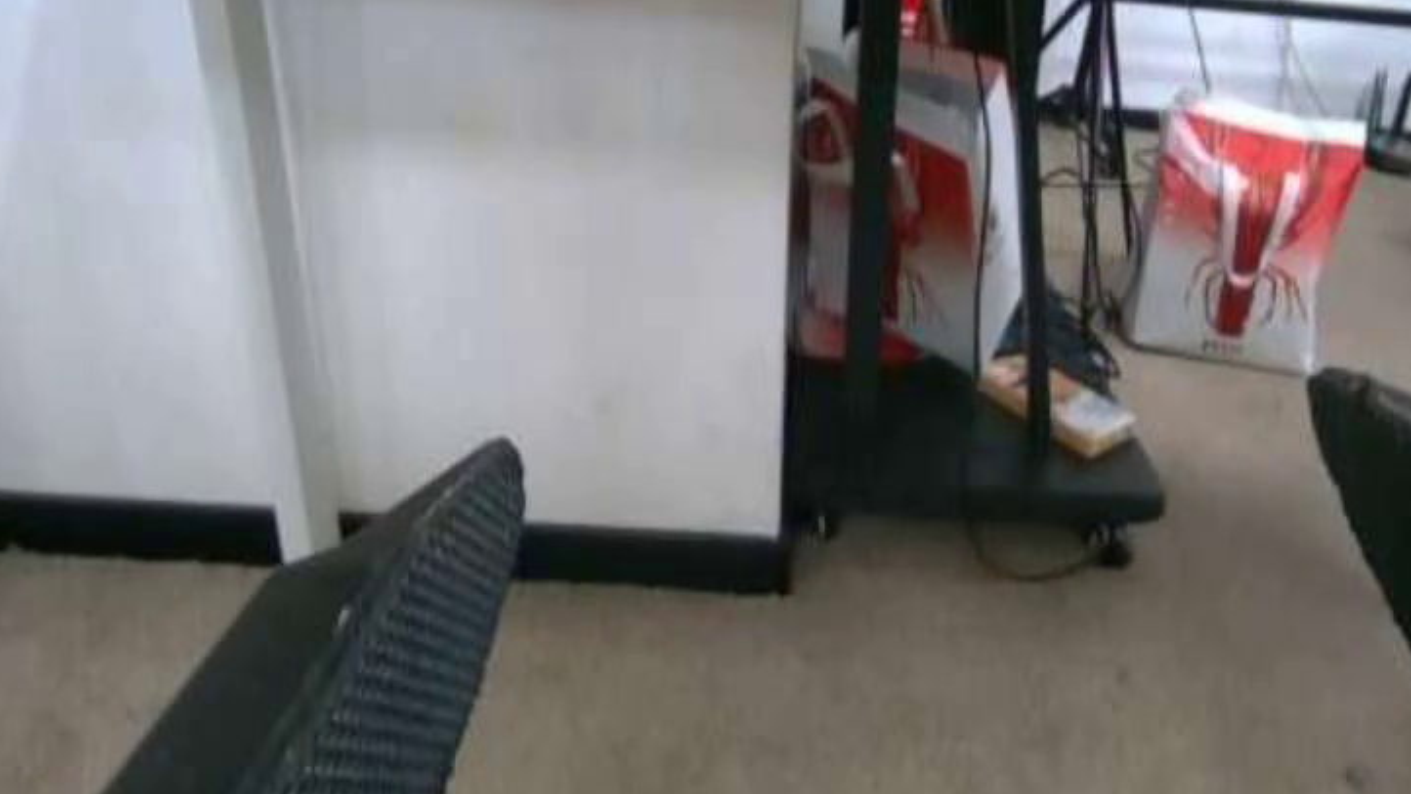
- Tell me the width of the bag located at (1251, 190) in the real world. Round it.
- 0.3 m.
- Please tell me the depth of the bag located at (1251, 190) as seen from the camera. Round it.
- 1.5 m.
